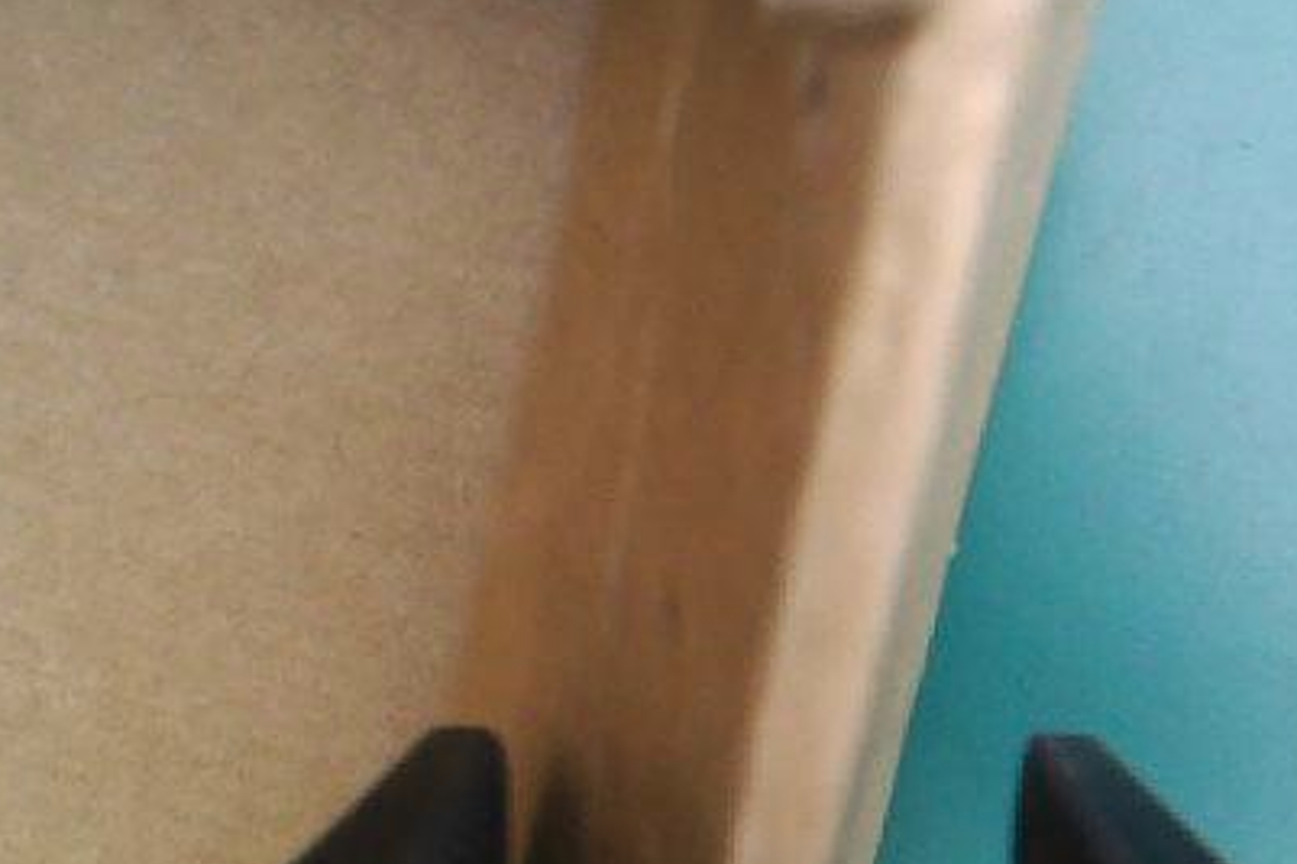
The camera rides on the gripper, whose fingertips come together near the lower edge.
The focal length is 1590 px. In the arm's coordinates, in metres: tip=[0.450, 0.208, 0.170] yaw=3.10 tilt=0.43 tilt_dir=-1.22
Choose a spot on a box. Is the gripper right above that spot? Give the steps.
Box: at (373, 224)
Going straight down, the gripper lands at: (857, 706)
Error right in the picture ≈ -0.058 m
Error up in the picture ≈ 0.058 m
Picture right, in the arm's axes = (cos(yaw), sin(yaw)) = (cos(3.10), sin(3.10)) = (-0.999, 0.042)
Picture up, in the arm's axes = (-sin(yaw), cos(yaw)) = (-0.042, -0.999)
Move = error right × picture right + error up × picture up = -0.058 × (-0.999, 0.042) + 0.058 × (-0.042, -0.999) = (0.056, -0.060) m
Goal = tip + move = (0.450, 0.208) + (0.056, -0.060) = (0.506, 0.148) m
Length of the move = √(0.056² + (-0.060)²) = 0.082 m
Lined up (within 0.02 m)? 0.082 ≥ 0.02, so no
